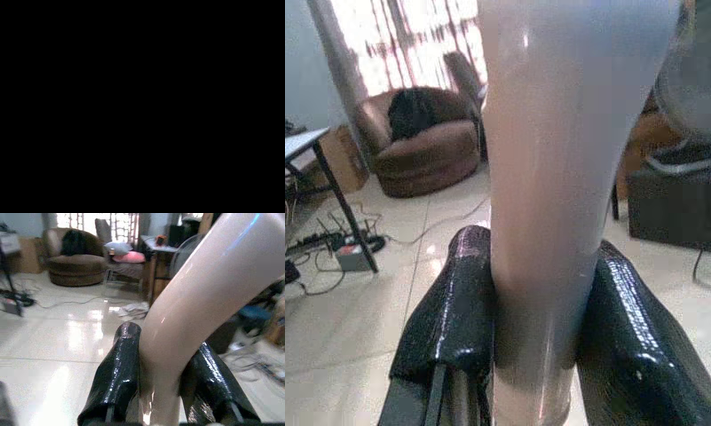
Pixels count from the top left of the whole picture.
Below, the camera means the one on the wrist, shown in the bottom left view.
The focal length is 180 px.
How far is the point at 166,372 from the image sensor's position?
0.224ft

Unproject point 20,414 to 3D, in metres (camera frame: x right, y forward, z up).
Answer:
(-0.542, 0.809, -0.433)

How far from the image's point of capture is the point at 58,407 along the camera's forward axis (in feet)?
2.751

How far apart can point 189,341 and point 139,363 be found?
0.021 m

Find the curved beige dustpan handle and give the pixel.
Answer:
(195, 302)

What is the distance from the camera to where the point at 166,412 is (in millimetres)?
80

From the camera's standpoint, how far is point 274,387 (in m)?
1.005

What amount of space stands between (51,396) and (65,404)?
0.085m

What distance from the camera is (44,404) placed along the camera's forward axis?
0.846m

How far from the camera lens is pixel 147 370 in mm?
70

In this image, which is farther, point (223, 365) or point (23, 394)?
point (23, 394)

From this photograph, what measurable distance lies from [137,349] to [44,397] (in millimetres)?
1000

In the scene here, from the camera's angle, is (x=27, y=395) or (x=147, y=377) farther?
(x=27, y=395)

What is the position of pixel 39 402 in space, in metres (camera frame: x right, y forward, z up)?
(-0.484, 0.854, -0.402)

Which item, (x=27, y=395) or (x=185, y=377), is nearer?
(x=185, y=377)

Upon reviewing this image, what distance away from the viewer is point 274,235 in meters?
0.080

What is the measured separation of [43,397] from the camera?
2.862 feet
